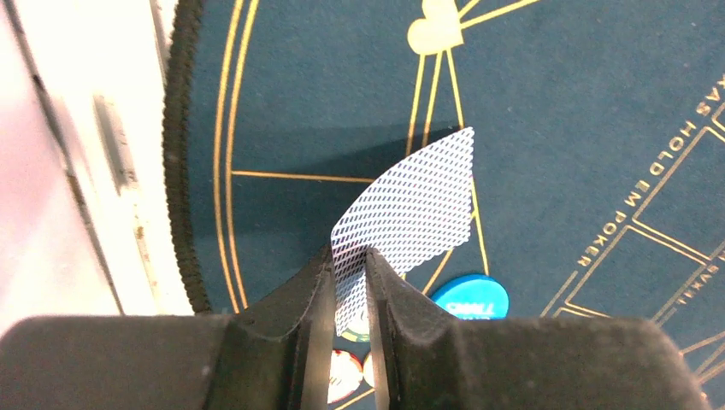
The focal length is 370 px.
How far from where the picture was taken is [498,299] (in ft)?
0.677

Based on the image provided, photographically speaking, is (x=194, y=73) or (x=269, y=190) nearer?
(x=194, y=73)

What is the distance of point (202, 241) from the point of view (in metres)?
0.160

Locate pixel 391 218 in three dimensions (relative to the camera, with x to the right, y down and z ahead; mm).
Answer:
(15, 4, 154)

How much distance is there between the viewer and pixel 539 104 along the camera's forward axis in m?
0.165

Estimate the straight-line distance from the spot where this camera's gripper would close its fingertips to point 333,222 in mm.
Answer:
24

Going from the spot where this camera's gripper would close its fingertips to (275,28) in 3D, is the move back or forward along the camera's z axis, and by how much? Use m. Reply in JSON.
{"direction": "back", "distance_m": 0.020}

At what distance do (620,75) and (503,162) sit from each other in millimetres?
65

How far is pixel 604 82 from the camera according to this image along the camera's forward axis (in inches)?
6.62

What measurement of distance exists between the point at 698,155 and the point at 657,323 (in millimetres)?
131

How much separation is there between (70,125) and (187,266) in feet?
0.247

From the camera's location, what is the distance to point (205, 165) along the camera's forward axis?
145 millimetres

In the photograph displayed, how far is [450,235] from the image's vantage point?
7.04 inches

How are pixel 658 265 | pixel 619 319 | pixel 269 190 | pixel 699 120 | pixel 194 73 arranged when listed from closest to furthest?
pixel 619 319
pixel 194 73
pixel 269 190
pixel 699 120
pixel 658 265

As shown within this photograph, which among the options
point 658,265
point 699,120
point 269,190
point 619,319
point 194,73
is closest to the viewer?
point 619,319

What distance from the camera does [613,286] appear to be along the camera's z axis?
0.233 metres

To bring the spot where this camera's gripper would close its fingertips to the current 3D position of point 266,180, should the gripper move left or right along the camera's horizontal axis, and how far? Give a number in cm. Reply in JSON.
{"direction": "left", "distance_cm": 3.5}

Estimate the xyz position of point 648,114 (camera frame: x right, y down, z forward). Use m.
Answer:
(0.145, -0.047, 0.181)

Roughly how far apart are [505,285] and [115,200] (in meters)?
0.207

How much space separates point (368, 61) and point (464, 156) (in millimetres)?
59

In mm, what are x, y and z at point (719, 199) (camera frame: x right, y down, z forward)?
(219, -5, 220)

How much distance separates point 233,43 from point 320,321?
10.0 centimetres

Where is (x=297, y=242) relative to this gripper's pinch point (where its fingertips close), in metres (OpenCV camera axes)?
(-0.024, -0.002, 0.020)

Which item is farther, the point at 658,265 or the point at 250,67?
the point at 658,265

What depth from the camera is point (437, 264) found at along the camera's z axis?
19.3 cm

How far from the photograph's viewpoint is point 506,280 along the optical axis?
210 mm
